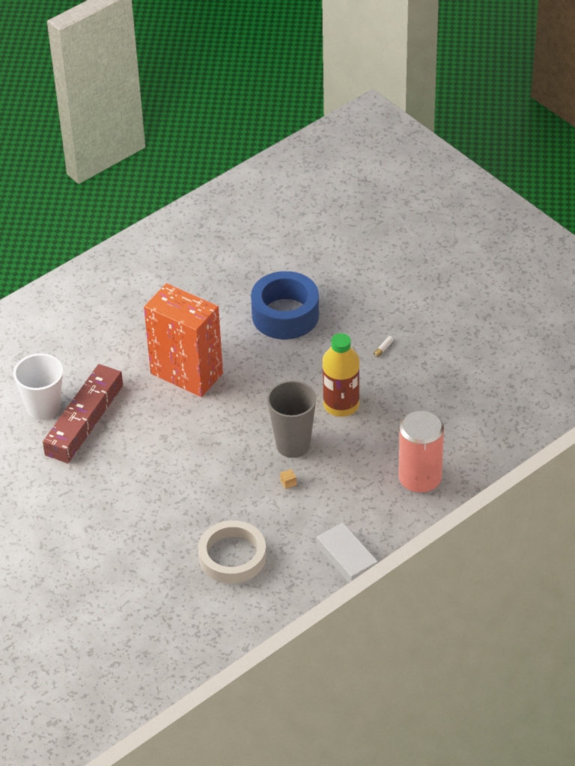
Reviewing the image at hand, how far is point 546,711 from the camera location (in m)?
3.36

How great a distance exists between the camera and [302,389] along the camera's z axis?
132.21 inches

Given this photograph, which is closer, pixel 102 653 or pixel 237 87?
pixel 102 653

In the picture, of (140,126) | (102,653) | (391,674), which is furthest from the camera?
(140,126)

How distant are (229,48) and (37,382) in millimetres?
2094

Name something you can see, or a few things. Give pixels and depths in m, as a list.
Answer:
- can [421,451]: 3.263 m

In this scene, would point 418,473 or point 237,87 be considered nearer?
point 418,473

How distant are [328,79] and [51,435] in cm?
162.9

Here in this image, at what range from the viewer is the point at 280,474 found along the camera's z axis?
3350 millimetres

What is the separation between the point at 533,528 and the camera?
296.0 centimetres

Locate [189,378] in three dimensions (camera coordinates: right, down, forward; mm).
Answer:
(-155, -8, 3465)

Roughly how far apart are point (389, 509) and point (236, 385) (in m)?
0.35

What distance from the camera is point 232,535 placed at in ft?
10.78

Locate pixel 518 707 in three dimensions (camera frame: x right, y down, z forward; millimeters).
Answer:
(346, 486, 3277)

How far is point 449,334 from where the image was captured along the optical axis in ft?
11.70

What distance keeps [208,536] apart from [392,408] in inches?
15.52

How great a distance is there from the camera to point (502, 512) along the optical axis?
9.419ft

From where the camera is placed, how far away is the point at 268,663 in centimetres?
268.4
